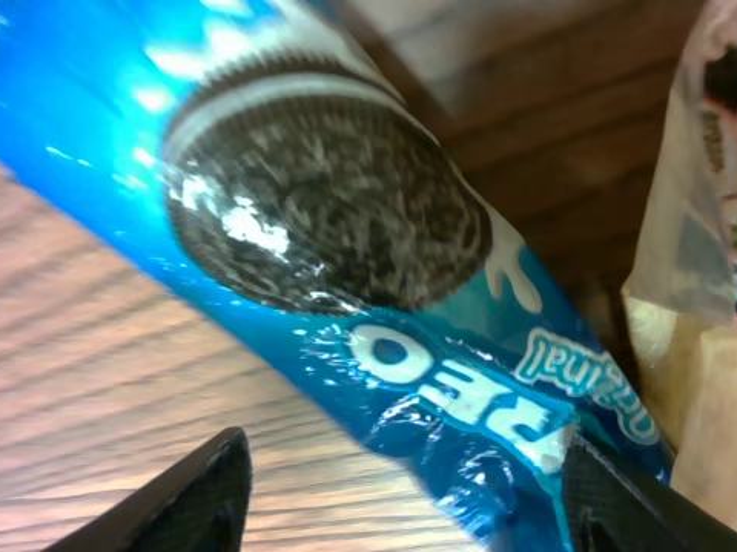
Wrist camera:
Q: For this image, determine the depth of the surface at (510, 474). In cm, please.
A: 10.0 cm
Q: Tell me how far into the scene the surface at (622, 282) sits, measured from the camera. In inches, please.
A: 3.9 in
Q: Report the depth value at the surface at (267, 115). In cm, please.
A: 7.1 cm
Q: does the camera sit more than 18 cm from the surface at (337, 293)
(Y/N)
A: N
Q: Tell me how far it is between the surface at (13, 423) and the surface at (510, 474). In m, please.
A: 0.140 m
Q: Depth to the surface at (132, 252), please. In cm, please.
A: 8.2 cm
